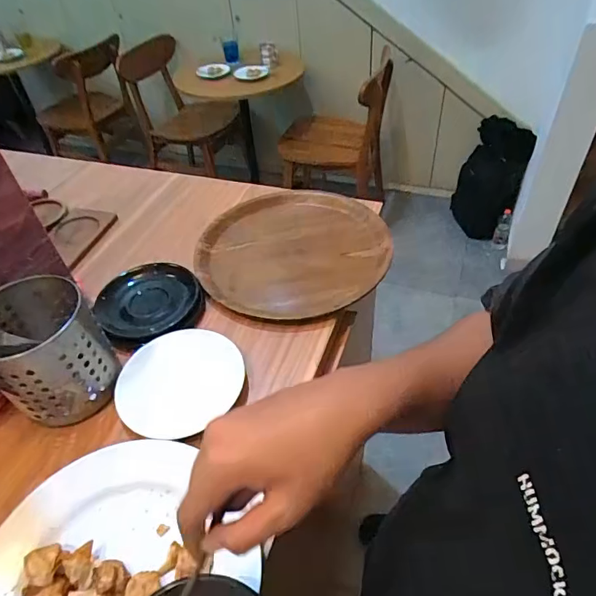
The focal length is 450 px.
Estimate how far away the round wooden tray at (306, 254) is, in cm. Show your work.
Edge pixels: (193, 254), (392, 254)
Actual size ≈ 30.8 cm
Size in the image = 392 - 193 = 199 px
Distance = focal length × actual size / size in the image = 450 × 30.8 / 199 = 69.6 cm
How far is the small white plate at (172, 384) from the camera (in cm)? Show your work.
Edge pixels: (115, 383), (244, 382)
Actual size ≈ 15.1 cm
Size in the image = √((244 - 115)² + (383 - 382)²) = 129 px
Distance = focal length × actual size / size in the image = 450 × 15.1 / 129 = 52.7 cm
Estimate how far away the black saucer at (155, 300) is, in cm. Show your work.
Edge pixels: (98, 322), (199, 283)
Actual size ≈ 15.0 cm
Size in the image = √((199 - 98)² + (322 - 283)²) = 108 px
Distance = focal length × actual size / size in the image = 450 × 15.0 / 108 = 62.5 cm
